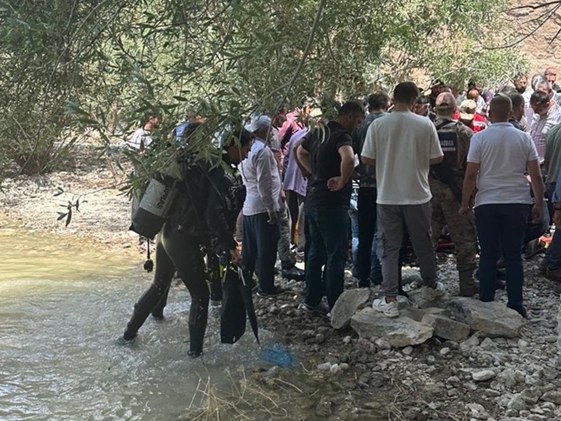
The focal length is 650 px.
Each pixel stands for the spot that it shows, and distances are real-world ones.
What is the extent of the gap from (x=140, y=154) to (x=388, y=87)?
25.2 ft

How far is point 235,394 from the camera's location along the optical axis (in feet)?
16.8

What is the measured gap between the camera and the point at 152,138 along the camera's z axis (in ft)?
10.1

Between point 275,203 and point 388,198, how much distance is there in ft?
3.76

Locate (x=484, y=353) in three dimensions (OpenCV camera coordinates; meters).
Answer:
(1.65, 1.16, 5.25)

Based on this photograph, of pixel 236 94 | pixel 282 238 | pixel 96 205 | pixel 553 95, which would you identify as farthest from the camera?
pixel 96 205

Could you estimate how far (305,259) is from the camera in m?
6.59

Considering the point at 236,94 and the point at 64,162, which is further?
the point at 64,162

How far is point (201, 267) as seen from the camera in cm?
541

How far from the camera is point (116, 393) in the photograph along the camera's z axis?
5313 millimetres

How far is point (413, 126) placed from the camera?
18.3 feet

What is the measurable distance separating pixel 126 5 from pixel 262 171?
8.81 feet

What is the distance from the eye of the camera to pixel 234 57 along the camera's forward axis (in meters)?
3.56

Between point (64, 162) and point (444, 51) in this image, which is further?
point (444, 51)

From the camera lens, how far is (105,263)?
9.63 m

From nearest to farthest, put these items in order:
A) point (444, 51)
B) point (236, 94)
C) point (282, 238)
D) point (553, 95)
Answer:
point (236, 94) → point (282, 238) → point (553, 95) → point (444, 51)

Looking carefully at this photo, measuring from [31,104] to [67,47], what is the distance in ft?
2.37

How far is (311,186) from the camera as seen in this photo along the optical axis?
6086 mm

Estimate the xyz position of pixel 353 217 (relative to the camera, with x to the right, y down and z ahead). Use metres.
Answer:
(0.82, 0.08, 7.31)

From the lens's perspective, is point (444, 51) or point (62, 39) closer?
point (62, 39)

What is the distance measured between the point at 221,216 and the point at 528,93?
8063 millimetres

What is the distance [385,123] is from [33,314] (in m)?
4.57

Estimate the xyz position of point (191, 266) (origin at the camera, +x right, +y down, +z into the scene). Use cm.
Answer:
(-74, 47, 534)
